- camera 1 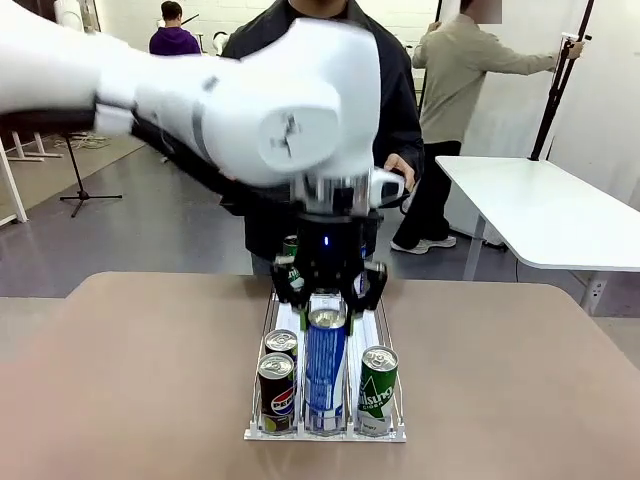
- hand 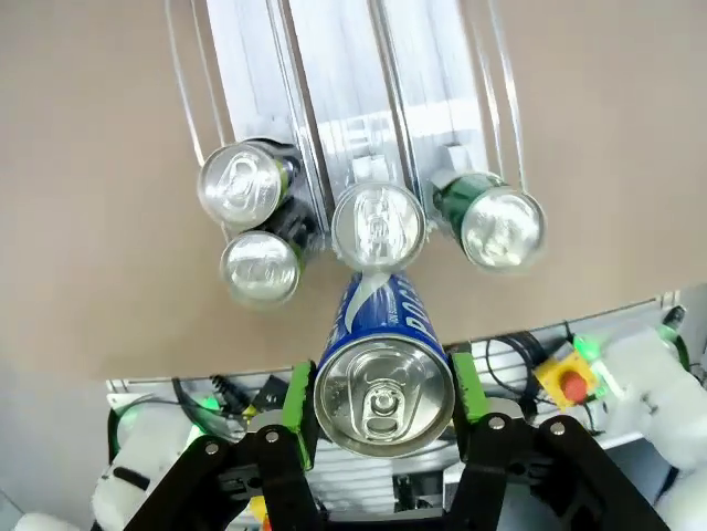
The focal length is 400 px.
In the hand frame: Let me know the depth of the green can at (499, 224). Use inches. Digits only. 8.5
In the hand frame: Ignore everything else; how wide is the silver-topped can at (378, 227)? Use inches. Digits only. 2.0
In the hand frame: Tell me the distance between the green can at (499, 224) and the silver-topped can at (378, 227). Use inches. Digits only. 2.8
